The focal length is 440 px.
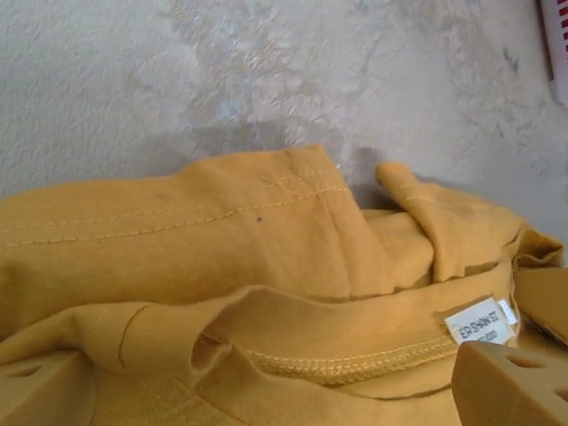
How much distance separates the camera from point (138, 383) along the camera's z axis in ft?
0.312

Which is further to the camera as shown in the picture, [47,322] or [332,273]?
[332,273]

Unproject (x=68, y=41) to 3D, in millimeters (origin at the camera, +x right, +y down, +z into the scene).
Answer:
(-58, -46, 114)

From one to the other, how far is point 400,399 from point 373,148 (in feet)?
0.362

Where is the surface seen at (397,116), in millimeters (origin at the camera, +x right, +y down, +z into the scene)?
(57, -49, 222)

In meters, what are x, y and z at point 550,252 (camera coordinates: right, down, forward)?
(0.143, 0.021, 0.241)

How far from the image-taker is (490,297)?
18.3 centimetres

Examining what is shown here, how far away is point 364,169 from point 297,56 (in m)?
0.057

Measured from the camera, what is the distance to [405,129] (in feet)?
0.739

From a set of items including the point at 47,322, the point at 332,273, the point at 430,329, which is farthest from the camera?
the point at 430,329

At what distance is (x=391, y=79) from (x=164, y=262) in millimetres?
166

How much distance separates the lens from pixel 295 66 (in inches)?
6.87

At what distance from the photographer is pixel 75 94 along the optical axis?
0.114 m

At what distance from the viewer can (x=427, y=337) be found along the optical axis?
151 millimetres

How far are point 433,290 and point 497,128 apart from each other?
19.3 centimetres

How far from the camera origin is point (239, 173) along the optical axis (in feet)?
0.421

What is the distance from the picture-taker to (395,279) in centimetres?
15.3

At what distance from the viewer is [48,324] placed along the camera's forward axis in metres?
0.084

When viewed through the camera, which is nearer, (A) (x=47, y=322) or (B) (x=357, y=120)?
(A) (x=47, y=322)

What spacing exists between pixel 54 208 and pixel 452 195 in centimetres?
17.5

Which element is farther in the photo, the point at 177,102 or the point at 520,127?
the point at 520,127

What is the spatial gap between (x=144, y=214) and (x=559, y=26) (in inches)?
16.57

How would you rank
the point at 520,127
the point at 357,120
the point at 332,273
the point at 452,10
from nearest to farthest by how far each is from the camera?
the point at 332,273 < the point at 357,120 < the point at 452,10 < the point at 520,127
